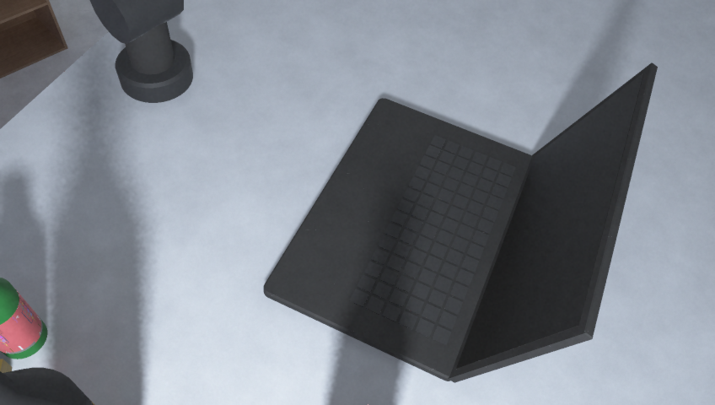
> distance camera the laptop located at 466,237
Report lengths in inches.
27.7
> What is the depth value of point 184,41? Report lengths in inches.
34.1
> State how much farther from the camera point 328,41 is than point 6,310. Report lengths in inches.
14.2
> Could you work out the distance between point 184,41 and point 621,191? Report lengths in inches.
24.7
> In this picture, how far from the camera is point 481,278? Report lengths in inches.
26.6
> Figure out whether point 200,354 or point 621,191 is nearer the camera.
point 621,191
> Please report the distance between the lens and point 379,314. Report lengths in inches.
25.3
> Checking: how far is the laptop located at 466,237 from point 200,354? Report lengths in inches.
12.6
